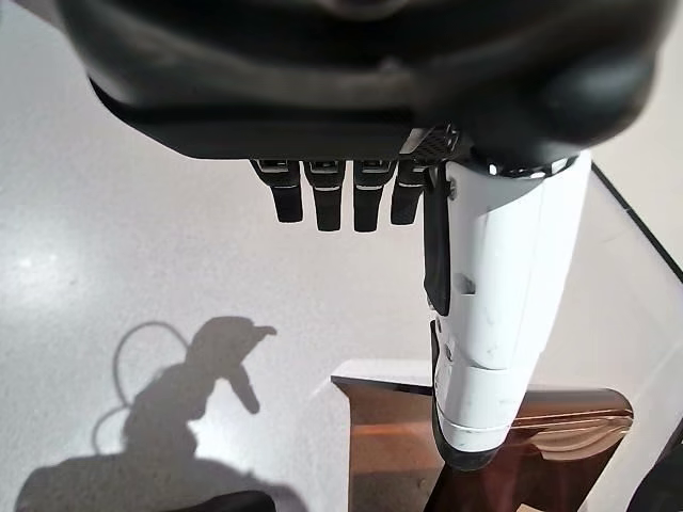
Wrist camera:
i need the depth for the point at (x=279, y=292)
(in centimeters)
70.1 centimeters

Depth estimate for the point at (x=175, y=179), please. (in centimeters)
70.8 centimeters

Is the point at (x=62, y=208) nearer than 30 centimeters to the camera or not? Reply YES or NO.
NO

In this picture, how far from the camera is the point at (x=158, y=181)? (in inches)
27.2 inches

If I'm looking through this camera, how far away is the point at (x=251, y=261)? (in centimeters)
70.4 centimeters

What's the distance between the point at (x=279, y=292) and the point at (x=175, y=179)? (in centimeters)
31.4 centimeters

